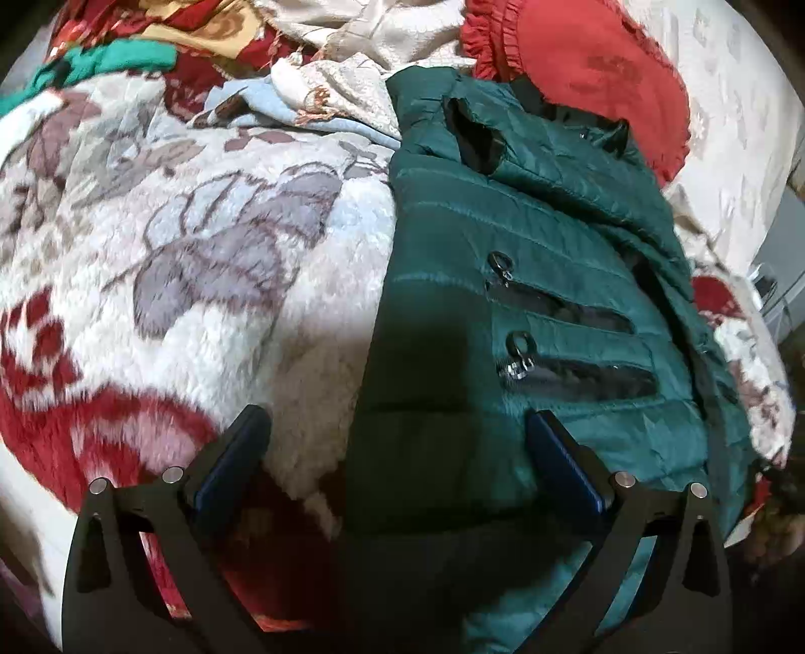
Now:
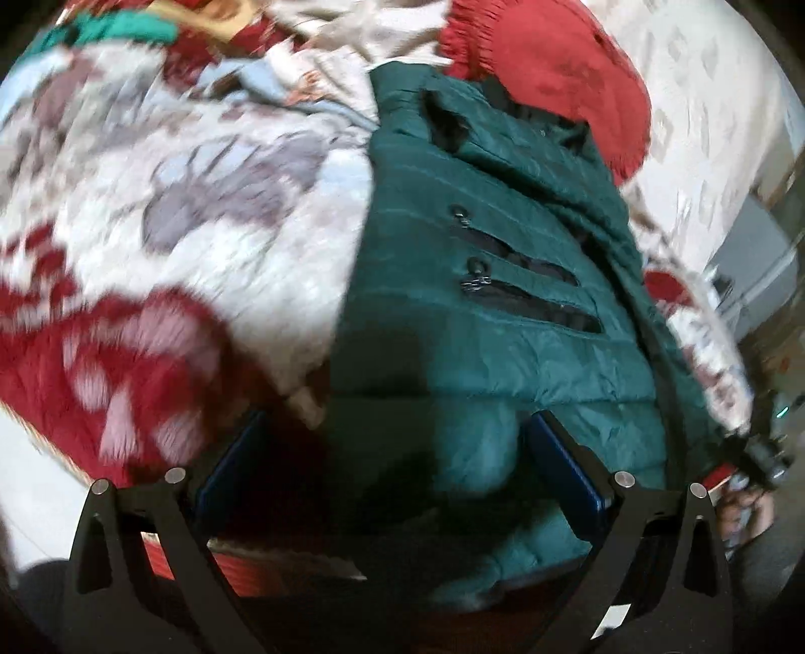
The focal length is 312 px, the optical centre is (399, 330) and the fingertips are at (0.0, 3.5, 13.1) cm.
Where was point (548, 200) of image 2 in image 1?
[596, 220]
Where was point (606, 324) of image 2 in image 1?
[661, 381]
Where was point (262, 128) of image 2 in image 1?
[269, 158]
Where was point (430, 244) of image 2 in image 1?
[466, 315]
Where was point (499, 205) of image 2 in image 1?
[546, 238]
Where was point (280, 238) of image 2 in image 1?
[284, 316]
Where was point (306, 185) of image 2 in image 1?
[314, 237]
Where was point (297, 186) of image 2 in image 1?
[302, 243]
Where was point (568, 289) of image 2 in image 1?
[622, 341]
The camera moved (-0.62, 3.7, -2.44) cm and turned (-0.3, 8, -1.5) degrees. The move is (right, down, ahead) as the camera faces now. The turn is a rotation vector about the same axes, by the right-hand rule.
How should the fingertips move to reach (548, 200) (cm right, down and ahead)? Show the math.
Match in image 1: (596, 220)
Lens distortion: too large to triangulate
Depth ≈ 26.5 cm
Right of the camera ≈ 14.8 cm
Down from the camera ≈ -13.0 cm
Offset = (right, down, depth) - fingertips = (14.8, -13.0, 26.5) - (0.0, 3.5, 13.1) = (14.8, -16.5, 13.4) cm
Would the fingertips close on that exact spot? no
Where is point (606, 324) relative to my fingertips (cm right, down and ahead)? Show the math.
Match in image 1: (661, 381)
Lens distortion: too large to triangulate
Depth ≈ 17.8 cm
Right of the camera ≈ 14.0 cm
Down from the camera ≈ -0.4 cm
Offset = (right, down, depth) - fingertips = (14.0, -0.4, 17.8) - (0.0, 3.5, 13.1) = (14.0, -3.9, 4.7) cm
Would the fingertips close on that exact spot? no
